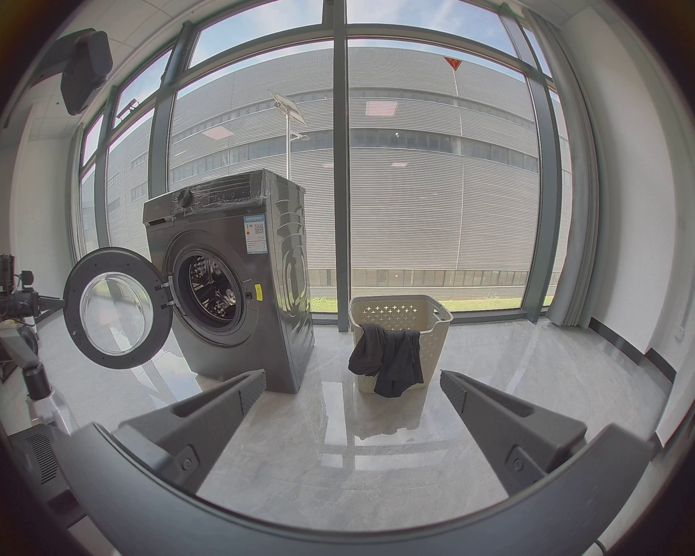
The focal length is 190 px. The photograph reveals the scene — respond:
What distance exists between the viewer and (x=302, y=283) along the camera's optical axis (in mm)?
830

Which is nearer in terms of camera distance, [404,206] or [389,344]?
[389,344]

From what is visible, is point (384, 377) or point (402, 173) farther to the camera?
point (402, 173)

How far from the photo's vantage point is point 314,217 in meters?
1.099

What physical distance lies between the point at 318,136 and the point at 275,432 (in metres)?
1.463

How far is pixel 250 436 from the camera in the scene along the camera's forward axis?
50.2 cm

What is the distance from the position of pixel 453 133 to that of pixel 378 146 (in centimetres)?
48.7

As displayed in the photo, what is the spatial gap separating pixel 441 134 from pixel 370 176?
525 mm

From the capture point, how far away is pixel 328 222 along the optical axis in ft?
3.621

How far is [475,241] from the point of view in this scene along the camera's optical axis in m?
1.090

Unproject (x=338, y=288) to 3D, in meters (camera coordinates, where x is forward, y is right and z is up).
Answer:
(1.095, -0.052, -0.062)

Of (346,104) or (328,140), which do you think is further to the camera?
(328,140)

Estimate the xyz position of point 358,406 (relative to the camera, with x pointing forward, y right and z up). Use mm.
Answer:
(661, 45, -516)

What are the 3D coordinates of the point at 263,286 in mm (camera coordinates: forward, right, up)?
(546, -258, -27)

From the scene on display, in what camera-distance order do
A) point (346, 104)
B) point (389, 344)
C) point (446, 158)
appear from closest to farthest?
point (389, 344)
point (346, 104)
point (446, 158)

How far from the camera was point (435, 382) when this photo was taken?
747mm

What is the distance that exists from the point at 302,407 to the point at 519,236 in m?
1.697

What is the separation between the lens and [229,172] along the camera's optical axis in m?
1.031

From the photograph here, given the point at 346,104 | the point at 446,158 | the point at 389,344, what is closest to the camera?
the point at 389,344

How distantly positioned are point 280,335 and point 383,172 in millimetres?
994

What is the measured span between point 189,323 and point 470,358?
1.383m

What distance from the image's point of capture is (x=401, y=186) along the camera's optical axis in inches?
39.82

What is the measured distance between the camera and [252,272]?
534 mm
